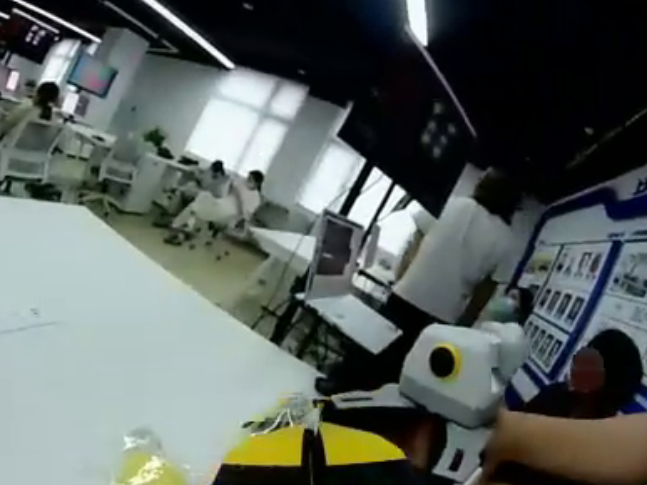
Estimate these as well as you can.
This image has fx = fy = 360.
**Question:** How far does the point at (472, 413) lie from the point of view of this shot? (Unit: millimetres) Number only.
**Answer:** 204

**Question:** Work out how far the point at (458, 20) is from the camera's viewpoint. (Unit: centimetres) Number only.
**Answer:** 227.2

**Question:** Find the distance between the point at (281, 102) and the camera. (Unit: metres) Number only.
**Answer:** 5.242

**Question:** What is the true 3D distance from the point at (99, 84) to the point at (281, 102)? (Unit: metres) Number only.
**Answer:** 2.938

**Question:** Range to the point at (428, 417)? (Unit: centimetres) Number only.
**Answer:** 23.7

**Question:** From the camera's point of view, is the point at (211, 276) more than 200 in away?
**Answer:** nope

